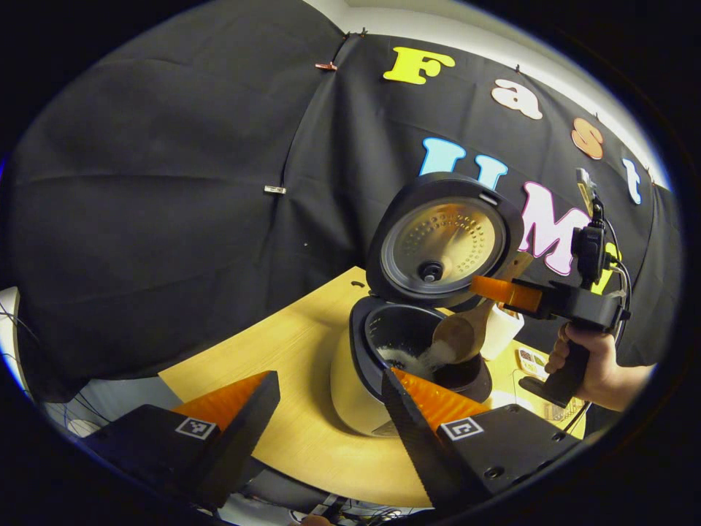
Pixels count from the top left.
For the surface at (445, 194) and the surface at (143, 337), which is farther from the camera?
surface at (143, 337)
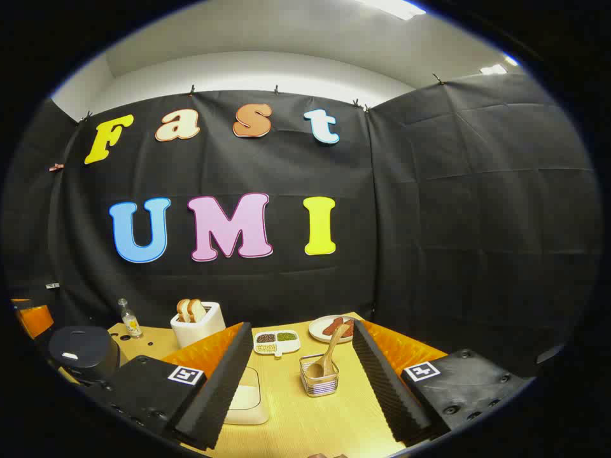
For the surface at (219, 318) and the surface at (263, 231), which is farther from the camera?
surface at (263, 231)
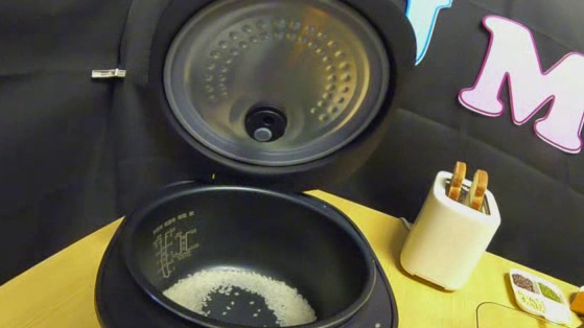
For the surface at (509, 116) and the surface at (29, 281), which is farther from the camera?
surface at (509, 116)
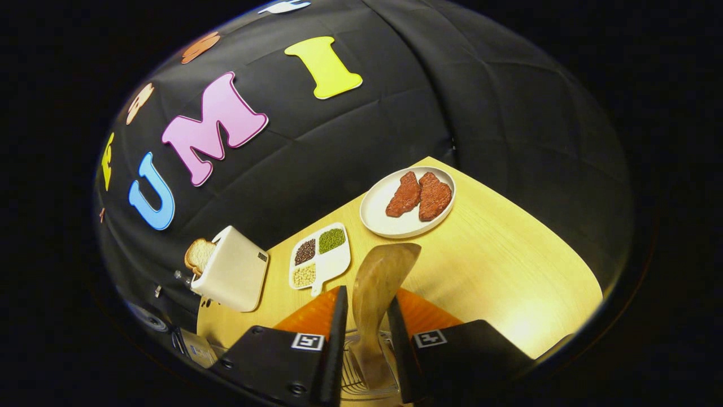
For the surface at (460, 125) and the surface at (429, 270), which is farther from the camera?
surface at (460, 125)
